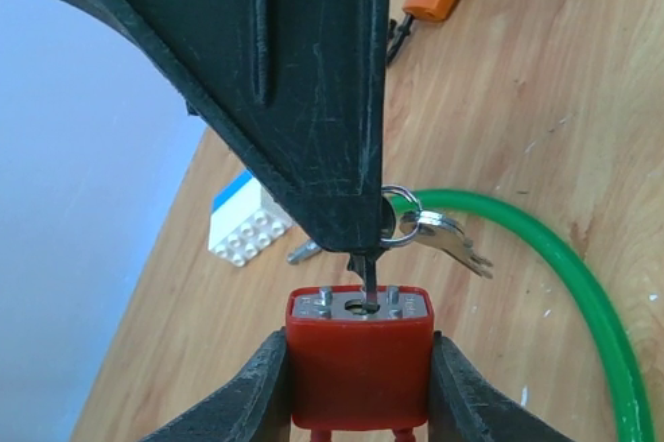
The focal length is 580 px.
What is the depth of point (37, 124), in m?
0.578
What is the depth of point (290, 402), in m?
0.128
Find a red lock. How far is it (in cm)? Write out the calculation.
Pixel: (357, 349)
Edges: (359, 287), (359, 430)
Size in the image = 430 − 287 = 143 px
Actual size ≈ 3.3 cm
Distance = focal length × actual size ÷ size in the image = 580 × 3.3 ÷ 143 = 13.4 cm
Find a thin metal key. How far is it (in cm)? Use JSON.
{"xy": [441, 235], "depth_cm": 13.1}
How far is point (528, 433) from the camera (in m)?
0.086
